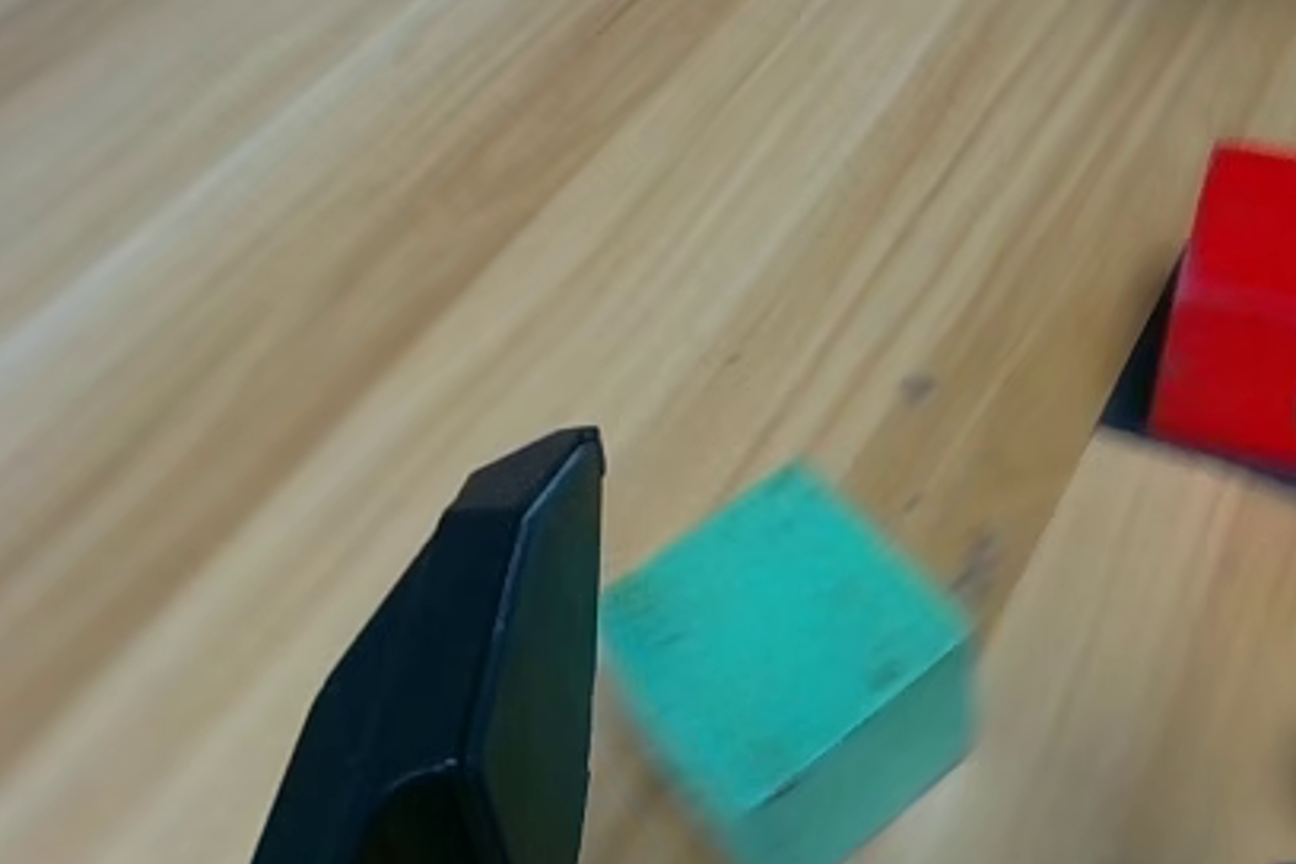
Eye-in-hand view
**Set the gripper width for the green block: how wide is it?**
About 4.5 cm.

